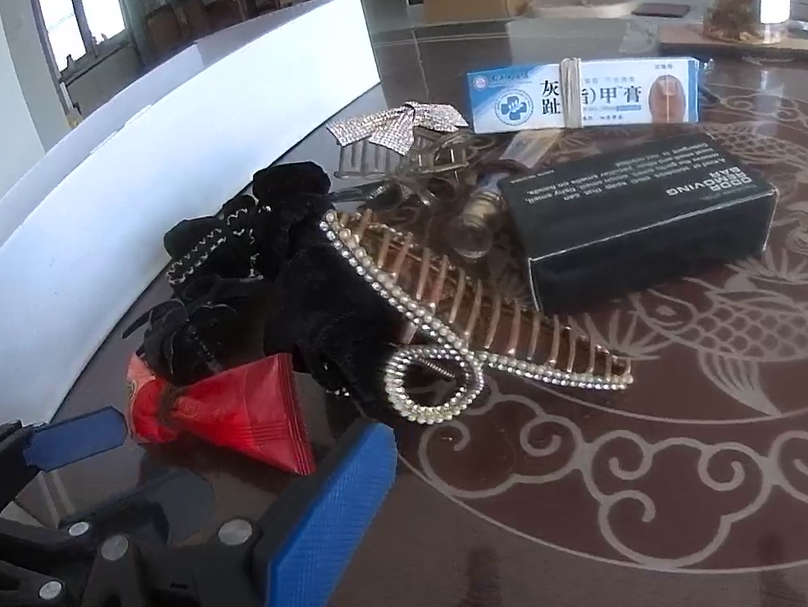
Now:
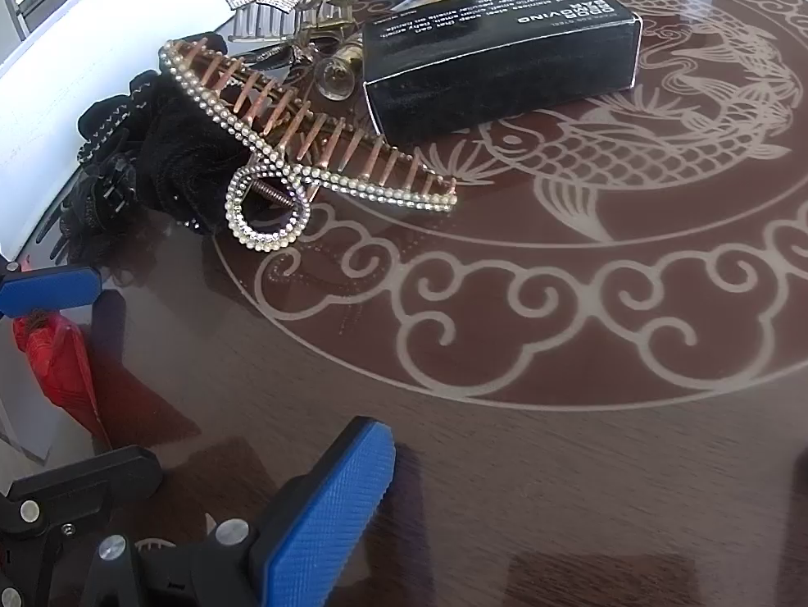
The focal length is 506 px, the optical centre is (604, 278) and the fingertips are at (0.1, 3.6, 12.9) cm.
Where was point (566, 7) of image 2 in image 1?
[707, 177]
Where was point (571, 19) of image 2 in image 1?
[716, 192]
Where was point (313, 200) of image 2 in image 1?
[486, 379]
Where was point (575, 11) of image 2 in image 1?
[717, 182]
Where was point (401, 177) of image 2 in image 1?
[584, 361]
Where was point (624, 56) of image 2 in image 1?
[762, 225]
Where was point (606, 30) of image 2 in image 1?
[750, 203]
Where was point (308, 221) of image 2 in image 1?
[476, 397]
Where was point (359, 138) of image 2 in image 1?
[538, 321]
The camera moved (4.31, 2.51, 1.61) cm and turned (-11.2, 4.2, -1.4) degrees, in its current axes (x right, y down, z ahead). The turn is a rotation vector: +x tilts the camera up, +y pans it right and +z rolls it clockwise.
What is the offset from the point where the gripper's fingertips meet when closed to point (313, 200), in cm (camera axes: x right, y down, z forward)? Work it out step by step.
Match in image 1: (486, 379)
Lens distortion: too large to triangulate
Depth by eye ≈ 16.1 cm
Right of the camera ≈ -10.6 cm
Down from the camera ≈ -2.8 cm
Offset = (right, down, depth) - fingertips = (-10.6, -2.8, 16.1) - (0.1, 3.6, 12.9) = (-10.7, -6.4, 3.2) cm
Is that point where the fingertips would close? no
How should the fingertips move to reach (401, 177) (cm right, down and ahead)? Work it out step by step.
Match in image 1: (584, 361)
Lens distortion: too large to triangulate
Depth by eye ≈ 14.2 cm
Right of the camera ≈ -6.1 cm
Down from the camera ≈ -3.0 cm
Offset = (right, down, depth) - fingertips = (-6.1, -3.0, 14.2) - (0.1, 3.6, 12.9) = (-6.2, -6.6, 1.3) cm
Is that point where the fingertips would close? no
